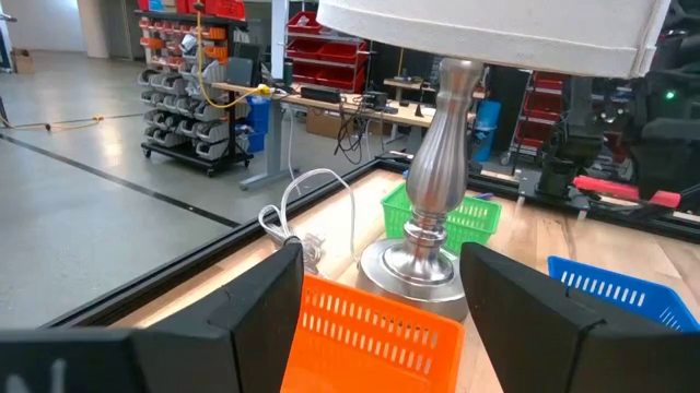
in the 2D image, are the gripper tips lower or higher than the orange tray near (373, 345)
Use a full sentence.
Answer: In the 2D image, the gripper tips appear higher than the orange tray near (373, 345).
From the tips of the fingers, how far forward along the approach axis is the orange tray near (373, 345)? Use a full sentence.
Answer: The forward offset of the orange tray near (373, 345) from the gripper's fingertips along the tool axis is 14.1 cm.
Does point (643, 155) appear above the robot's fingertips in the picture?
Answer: Yes.
